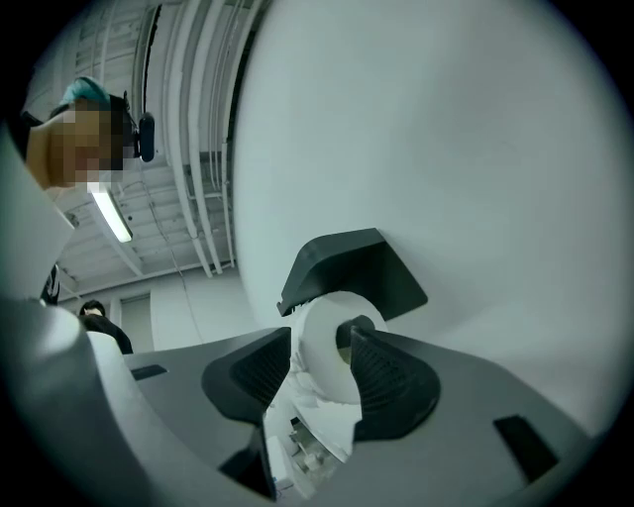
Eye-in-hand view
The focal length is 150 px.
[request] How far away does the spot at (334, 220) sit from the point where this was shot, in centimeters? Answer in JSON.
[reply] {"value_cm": 24.0}
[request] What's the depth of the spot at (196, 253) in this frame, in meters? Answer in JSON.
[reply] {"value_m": 2.111}
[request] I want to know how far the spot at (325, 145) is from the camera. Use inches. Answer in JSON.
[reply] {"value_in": 8.6}
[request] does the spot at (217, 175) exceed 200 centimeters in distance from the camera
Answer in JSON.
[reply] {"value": false}
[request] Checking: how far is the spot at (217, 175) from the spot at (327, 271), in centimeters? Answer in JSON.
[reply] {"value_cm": 174.2}
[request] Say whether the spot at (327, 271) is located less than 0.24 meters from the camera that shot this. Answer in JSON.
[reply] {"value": true}
